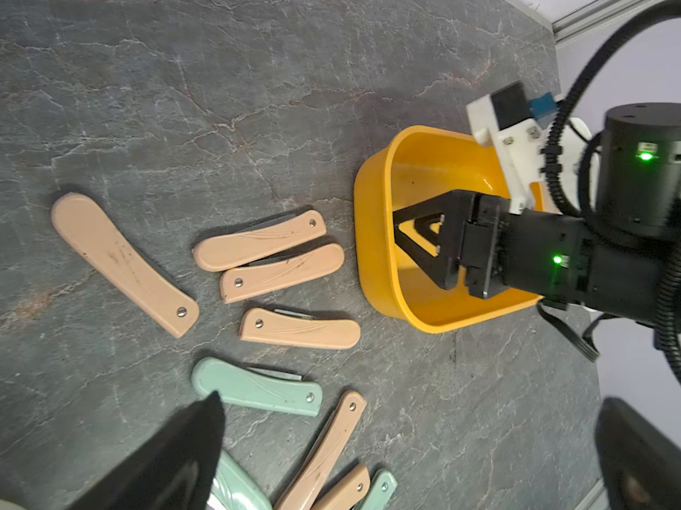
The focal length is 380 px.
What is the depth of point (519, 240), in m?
0.243
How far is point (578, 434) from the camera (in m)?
0.566
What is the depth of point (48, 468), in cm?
20.1
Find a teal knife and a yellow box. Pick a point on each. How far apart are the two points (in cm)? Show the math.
Teal knife: at (265, 389), depth ≈ 27.0 cm
Yellow box: at (432, 162), depth ≈ 41.6 cm
Offset in the image plane ≈ 21.1 cm
Depth offset = 41.6 − 27.0 = 14.6 cm
Distance = √(offset in the image plane² + depth offset²) = √(21.1² + 14.6²) = 25.7 cm
